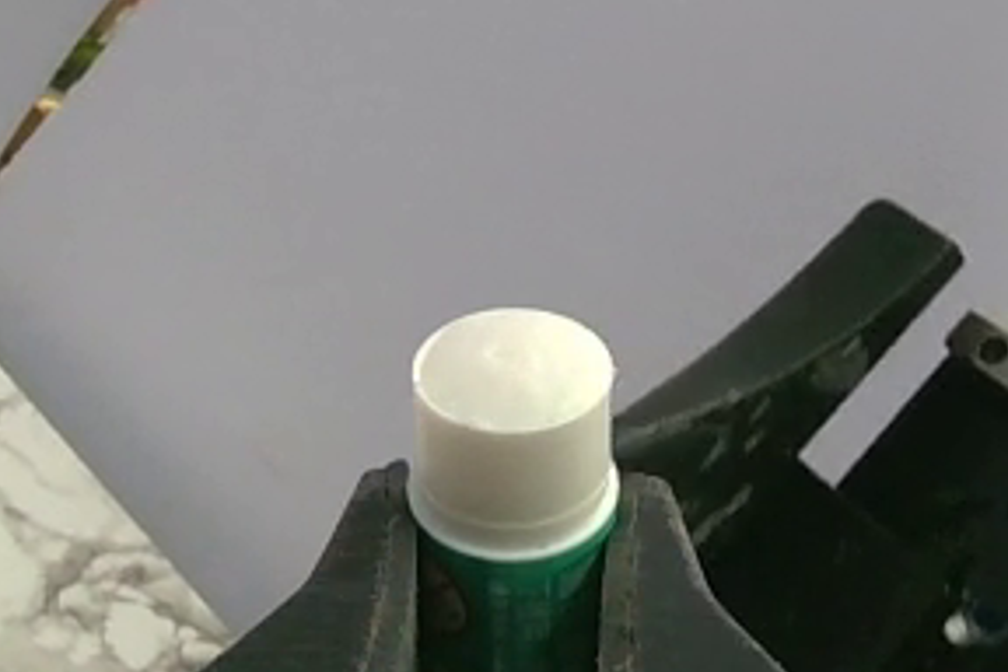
Measure the width of the small white cap @ (516,477) from the image. approximately 1.7 cm
What's the distance to the small white cap @ (516,477) from the camera position? approximately 11.9 cm
